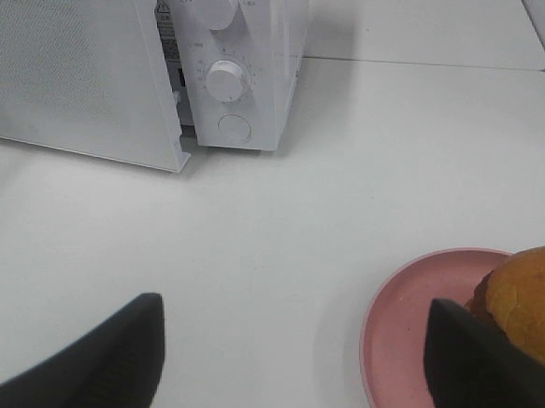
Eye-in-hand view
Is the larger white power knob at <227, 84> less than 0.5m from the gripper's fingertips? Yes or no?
yes
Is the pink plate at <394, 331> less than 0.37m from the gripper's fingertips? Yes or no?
yes
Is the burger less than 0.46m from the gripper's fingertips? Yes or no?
yes
